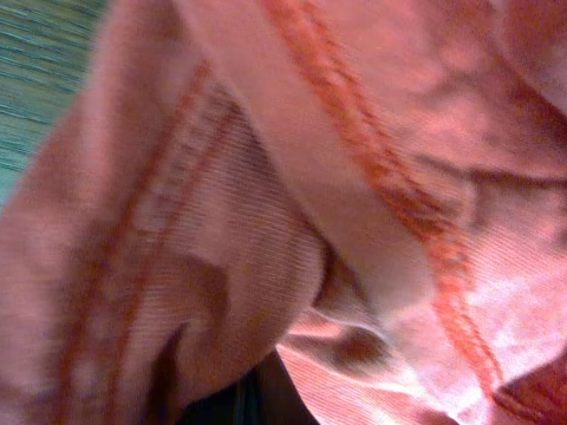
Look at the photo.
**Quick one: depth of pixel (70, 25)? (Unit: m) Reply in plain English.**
About 0.077 meters.

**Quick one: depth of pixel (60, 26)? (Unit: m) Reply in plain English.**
About 0.077 meters.

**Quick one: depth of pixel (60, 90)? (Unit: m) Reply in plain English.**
About 0.080 meters.

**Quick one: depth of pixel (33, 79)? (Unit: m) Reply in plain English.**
About 0.078 meters.

